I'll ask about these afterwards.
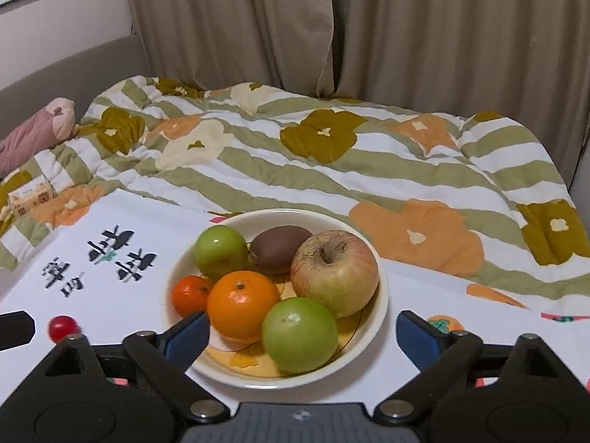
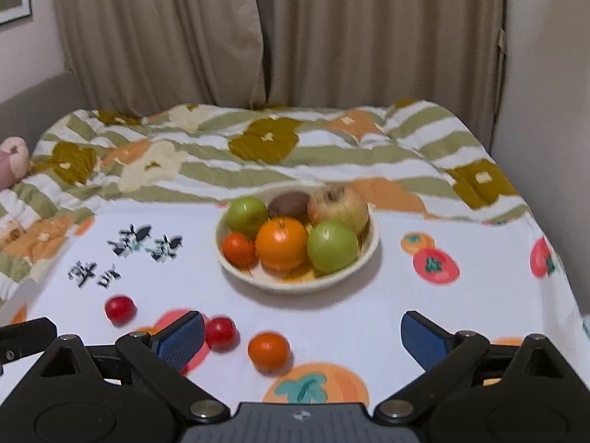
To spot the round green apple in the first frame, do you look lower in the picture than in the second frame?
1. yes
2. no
1. yes
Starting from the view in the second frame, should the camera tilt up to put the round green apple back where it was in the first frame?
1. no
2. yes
2. yes
